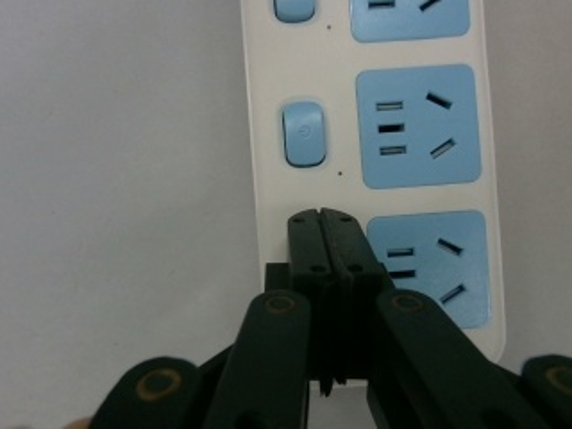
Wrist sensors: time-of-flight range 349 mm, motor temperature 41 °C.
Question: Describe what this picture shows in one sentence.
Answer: A black robotic gripper is positioned over a white power strip with blue sockets and blue switches, lying on a plain grey surface.

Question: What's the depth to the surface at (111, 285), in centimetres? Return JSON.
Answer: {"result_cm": 14.2}

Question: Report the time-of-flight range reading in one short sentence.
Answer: The time-of-flight range reading is 349 mm.

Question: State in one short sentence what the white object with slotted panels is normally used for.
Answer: It is used to plug in several electrical devices at once.

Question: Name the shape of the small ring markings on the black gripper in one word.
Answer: Circular

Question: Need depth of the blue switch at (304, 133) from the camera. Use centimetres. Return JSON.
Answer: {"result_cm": 11.2}

